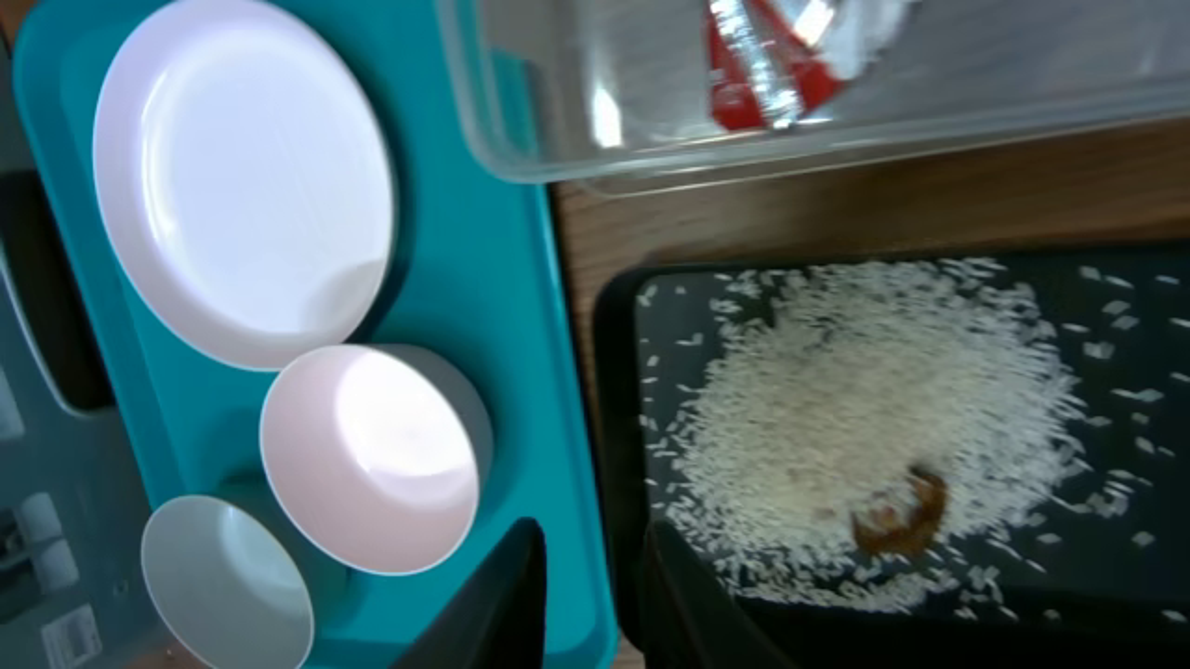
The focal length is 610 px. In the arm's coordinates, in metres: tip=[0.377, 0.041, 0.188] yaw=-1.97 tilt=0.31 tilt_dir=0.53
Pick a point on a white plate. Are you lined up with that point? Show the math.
White plate: pixel (246, 194)
Spot straight below the gripper: (698, 310)
Offset right in the picture ≈ -0.243 m
Offset up in the picture ≈ 0.051 m
Picture right, in the arm's axes = (cos(yaw), sin(yaw)) = (cos(-1.97), sin(-1.97)) = (-0.389, -0.921)
Picture up, in the arm's axes = (-sin(yaw), cos(yaw)) = (0.921, -0.389)
Move = offset right × picture right + offset up × picture up = -0.243 × (-0.389, -0.921) + 0.051 × (0.921, -0.389) = (0.141, 0.204) m
New position = tip + move = (0.377, 0.041) + (0.141, 0.204) = (0.518, 0.245) m
Length of the move = √(0.141² + 0.204²) = 0.248 m
Lined up (within 0.02 m)? 0.248 ≥ 0.02, so no
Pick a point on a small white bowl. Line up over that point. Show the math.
Small white bowl: pixel (374, 419)
Spot straight below the gripper: (698, 310)
Offset right in the picture ≈ -0.171 m
Offset up in the picture ≈ -0.069 m
Picture right, in the arm's axes = (cos(yaw), sin(yaw)) = (cos(-1.97), sin(-1.97)) = (-0.389, -0.921)
Picture up, in the arm's axes = (-sin(yaw), cos(yaw)) = (0.921, -0.389)
Move = offset right × picture right + offset up × picture up = -0.171 × (-0.389, -0.921) + (-0.069) × (0.921, -0.389) = (0.003, 0.184) m
New position = tip + move = (0.377, 0.041) + (0.003, 0.184) = (0.380, 0.225) m
Length of the move = √(0.003² + 0.184²) = 0.184 m
Lined up before the move (within 0.02 m)? 0.184 ≥ 0.02, so no
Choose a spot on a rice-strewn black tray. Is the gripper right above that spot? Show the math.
Rice-strewn black tray: pixel (1112, 584)
Spot straight below the gripper: (698, 310)
Offset right in the picture ≈ 0.179 m
Offset up in the picture ≈ -0.109 m
Picture right, in the arm's axes = (cos(yaw), sin(yaw)) = (cos(-1.97), sin(-1.97)) = (-0.389, -0.921)
Picture up, in the arm's axes = (-sin(yaw), cos(yaw)) = (0.921, -0.389)
Move = offset right × picture right + offset up × picture up = 0.179 × (-0.389, -0.921) + (-0.109) × (0.921, -0.389) = (-0.170, -0.122) m
New position = tip + move = (0.377, 0.041) + (-0.170, -0.122) = (0.207, -0.081) m
Length of the move = √((-0.170)² + (-0.122)²) = 0.209 m
Lined up (within 0.02 m)? 0.209 ≥ 0.02, so no
